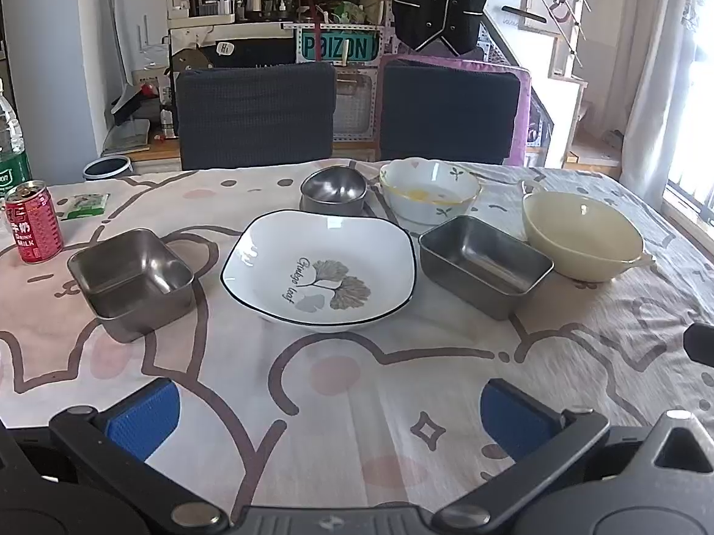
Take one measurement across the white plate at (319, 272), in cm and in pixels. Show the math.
Actual span ≈ 17.0 cm
Edge pixels: (225, 263), (414, 281)
Span in the image = √((414 - 225)² + (281 - 263)²) = 190 px
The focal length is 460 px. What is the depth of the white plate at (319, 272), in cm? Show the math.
Distance = focal length · actual span / span in the image = 460 · 17.0 / 190 = 41.2 cm
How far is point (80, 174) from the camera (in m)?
2.093
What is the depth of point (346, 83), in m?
2.055
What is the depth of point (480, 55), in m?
1.973
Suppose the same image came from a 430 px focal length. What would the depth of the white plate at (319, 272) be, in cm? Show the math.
Distance = focal length · actual span / span in the image = 430 · 17.0 / 190 = 38.5 cm
